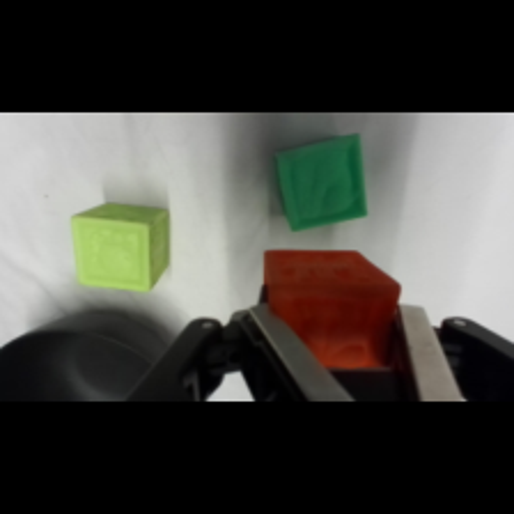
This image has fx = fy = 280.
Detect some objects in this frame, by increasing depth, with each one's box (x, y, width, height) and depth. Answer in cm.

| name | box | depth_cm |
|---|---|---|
| green block | [275, 135, 92, 97] | 18.5 |
| lime green block | [71, 204, 99, 87] | 20.5 |

